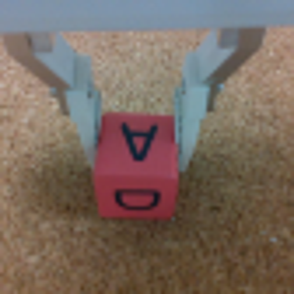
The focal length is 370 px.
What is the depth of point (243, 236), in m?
0.170
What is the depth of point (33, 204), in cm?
17.9
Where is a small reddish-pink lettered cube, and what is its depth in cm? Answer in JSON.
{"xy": [134, 176], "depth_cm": 15.6}
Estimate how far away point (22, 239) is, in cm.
16.8
